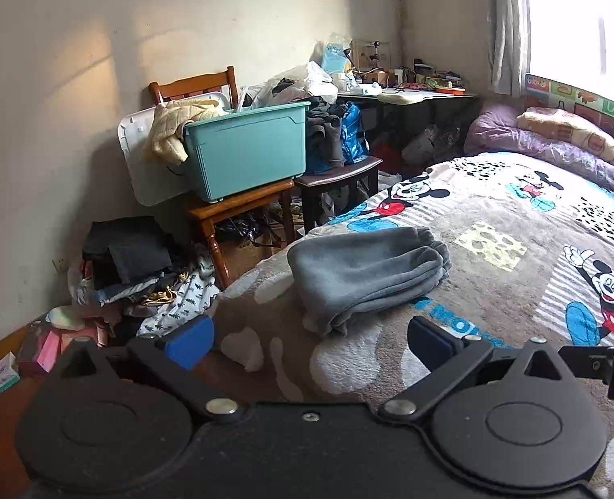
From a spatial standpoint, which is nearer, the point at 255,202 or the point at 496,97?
the point at 255,202

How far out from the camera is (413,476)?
40 millimetres

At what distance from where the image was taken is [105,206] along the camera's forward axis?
3.561ft

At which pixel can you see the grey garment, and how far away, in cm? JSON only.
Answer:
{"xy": [366, 271], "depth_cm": 41.2}

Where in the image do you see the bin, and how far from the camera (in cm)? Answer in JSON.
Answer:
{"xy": [249, 149], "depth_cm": 97.6}

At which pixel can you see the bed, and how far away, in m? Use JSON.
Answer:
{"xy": [491, 214], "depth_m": 0.632}

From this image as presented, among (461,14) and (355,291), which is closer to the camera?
(355,291)

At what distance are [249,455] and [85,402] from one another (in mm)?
42

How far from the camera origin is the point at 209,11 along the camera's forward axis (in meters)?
1.009

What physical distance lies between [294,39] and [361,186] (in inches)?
34.91

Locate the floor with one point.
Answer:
[2,424]

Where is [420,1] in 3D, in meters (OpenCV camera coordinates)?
(0.775, -1.707, 1.430)

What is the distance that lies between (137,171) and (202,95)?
1.411ft

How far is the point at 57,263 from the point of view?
100.0 centimetres

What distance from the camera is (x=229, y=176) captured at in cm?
97.8

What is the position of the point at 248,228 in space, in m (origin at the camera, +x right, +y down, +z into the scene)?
(-0.239, -0.084, 1.217)

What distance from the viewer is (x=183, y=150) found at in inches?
33.32

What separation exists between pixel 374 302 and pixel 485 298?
0.205 meters

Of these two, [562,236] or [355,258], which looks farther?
[562,236]

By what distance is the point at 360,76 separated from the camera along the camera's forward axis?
5.049ft

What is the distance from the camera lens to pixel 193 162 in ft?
3.001
